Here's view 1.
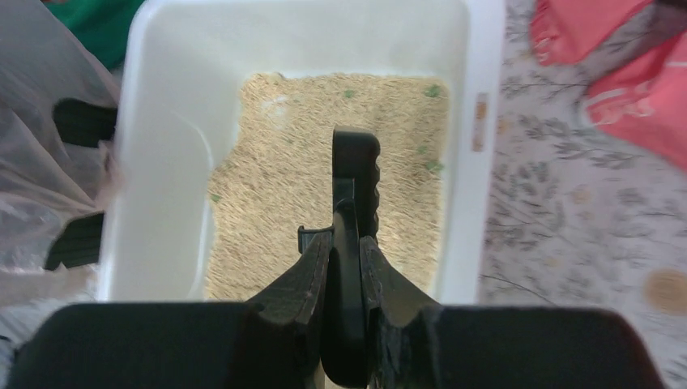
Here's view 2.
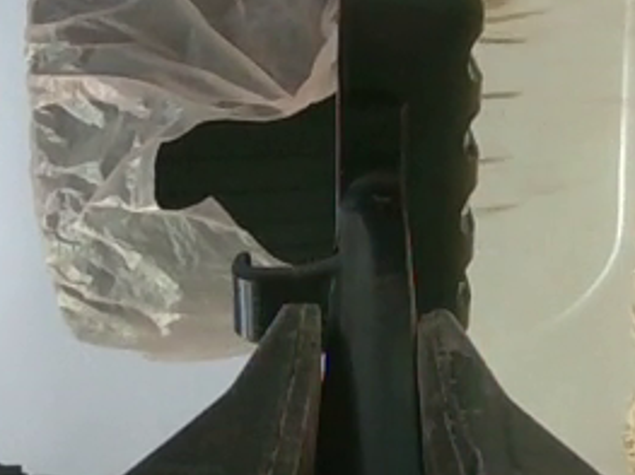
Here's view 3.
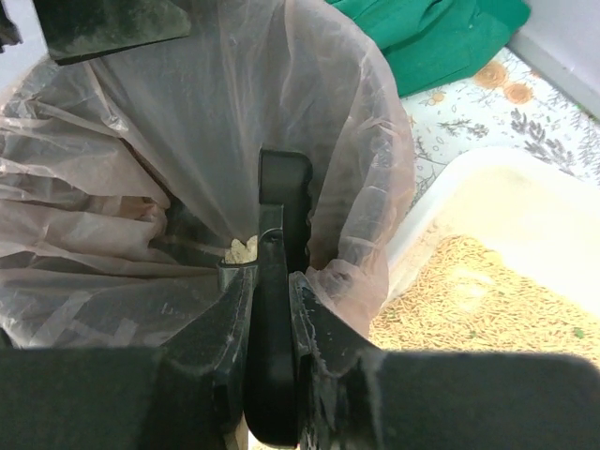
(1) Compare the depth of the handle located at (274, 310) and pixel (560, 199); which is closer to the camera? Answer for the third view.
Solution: handle located at (274, 310)
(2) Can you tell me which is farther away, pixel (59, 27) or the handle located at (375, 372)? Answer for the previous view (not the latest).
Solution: pixel (59, 27)
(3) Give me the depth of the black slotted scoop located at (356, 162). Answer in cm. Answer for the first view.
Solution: 19.2
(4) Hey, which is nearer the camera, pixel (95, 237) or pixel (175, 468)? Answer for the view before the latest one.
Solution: pixel (175, 468)
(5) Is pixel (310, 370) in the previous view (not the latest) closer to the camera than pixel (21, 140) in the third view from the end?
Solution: Yes
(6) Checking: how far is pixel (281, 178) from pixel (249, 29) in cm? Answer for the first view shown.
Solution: 15.8
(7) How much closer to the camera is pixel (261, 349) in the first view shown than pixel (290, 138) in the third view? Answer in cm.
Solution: 23.1
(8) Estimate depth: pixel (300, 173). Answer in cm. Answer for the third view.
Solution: 19.4
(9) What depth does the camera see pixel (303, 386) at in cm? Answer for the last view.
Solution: 8.5
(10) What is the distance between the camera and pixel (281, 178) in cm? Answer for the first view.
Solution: 41.0
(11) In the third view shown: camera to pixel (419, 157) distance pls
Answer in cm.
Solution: 47.6
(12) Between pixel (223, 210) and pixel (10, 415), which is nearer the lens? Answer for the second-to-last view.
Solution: pixel (223, 210)
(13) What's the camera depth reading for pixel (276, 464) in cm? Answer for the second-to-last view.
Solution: 8.9
